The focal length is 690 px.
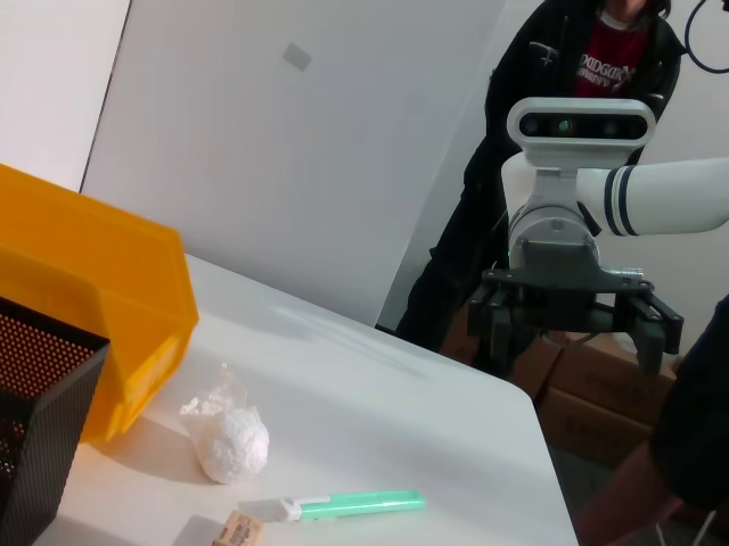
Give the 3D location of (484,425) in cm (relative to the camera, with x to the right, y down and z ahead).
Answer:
(12.7, 14.9, 69.2)

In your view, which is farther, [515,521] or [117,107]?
[117,107]

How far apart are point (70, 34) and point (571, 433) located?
238.3cm

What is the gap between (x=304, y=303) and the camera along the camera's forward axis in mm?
833

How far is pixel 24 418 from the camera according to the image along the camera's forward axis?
0.934 feet

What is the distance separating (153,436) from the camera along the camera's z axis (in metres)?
0.477

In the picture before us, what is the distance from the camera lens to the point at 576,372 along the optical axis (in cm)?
257.3

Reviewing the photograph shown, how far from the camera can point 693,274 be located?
8.395 ft

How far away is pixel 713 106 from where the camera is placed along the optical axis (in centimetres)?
231.6

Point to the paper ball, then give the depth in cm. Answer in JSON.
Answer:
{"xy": [230, 437], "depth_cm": 43.9}

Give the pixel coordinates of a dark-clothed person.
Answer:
(483,205)

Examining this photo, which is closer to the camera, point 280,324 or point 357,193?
point 280,324

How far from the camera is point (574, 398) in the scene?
102.29 inches

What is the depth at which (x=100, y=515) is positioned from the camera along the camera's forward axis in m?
0.392

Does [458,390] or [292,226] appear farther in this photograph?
[292,226]

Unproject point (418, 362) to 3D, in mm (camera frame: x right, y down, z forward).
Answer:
(70, 98, 789)

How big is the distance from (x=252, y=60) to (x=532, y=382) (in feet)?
6.768

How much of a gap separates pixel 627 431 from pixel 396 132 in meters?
2.176

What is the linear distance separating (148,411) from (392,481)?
190 millimetres
